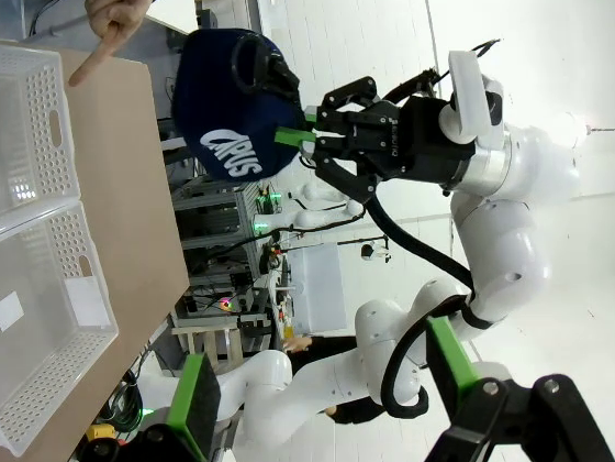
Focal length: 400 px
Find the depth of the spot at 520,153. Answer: 36.4cm.
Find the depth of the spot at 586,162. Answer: 393.2cm.
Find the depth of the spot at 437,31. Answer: 373.2cm.
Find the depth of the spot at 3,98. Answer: 40.8cm.
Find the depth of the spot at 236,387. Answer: 87.9cm.
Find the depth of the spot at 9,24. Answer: 113.1cm.
